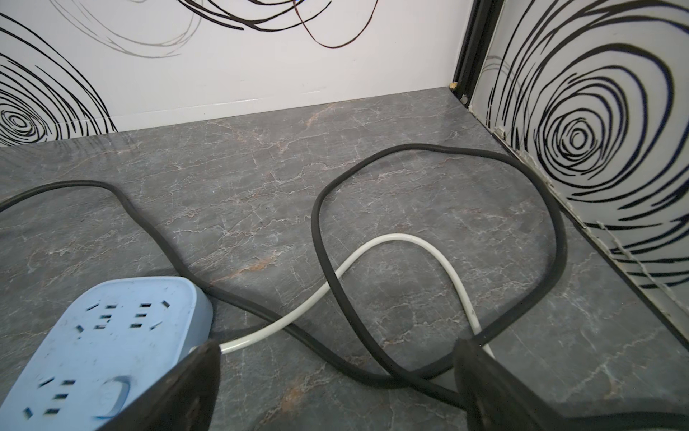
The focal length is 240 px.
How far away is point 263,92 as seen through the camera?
0.416 meters

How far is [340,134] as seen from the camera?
33.8cm

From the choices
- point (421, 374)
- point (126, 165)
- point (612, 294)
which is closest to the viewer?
point (421, 374)

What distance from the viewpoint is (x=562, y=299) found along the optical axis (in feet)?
0.584

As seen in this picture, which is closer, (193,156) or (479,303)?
(479,303)

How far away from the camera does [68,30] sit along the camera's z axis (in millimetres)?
339

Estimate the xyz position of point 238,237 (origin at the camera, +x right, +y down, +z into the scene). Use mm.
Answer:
(-97, 21, 238)

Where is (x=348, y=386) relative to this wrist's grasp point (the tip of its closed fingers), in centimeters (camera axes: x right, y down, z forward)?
(0.7, 5.3, 6.0)

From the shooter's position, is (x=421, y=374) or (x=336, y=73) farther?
(x=336, y=73)

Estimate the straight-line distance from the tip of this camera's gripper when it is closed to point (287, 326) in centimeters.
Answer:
8.9

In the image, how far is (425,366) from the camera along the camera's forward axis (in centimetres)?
15.1

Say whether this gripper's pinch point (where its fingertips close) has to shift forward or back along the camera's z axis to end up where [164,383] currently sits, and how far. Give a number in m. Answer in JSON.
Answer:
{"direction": "back", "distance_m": 0.025}

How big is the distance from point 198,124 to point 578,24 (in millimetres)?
496

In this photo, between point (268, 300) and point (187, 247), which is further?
point (187, 247)

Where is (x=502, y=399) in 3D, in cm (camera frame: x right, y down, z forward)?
(4.8, 4.9, 6.9)

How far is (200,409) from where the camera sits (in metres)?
0.083

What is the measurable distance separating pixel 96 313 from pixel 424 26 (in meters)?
0.498

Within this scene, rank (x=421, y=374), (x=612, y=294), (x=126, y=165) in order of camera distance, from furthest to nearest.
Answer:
(x=126, y=165)
(x=612, y=294)
(x=421, y=374)

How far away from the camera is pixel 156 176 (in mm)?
310

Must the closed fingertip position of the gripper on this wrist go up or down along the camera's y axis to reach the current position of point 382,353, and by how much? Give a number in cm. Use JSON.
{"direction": "down", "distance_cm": 2.8}

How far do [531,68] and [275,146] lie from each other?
1.149ft

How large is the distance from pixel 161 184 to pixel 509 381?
1.187 ft

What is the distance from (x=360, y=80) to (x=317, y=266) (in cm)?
33.5

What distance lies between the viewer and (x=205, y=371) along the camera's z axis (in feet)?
0.278

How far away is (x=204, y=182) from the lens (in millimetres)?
294

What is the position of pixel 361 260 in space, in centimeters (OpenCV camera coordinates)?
(2.2, 3.7, 21.1)

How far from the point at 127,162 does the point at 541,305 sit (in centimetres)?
48.4
